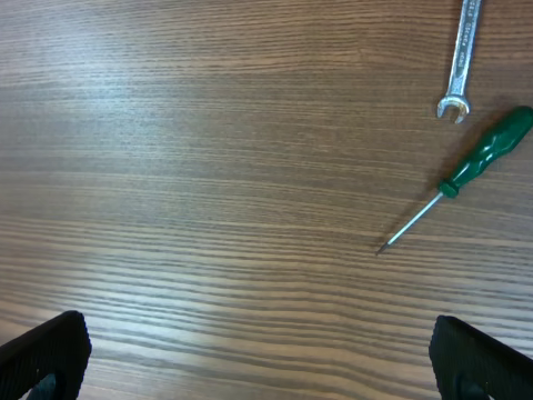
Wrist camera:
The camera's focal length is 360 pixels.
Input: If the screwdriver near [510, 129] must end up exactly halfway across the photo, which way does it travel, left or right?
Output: left
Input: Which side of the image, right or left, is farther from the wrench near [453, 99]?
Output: left
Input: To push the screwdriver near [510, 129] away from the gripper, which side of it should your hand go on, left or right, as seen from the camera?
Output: left
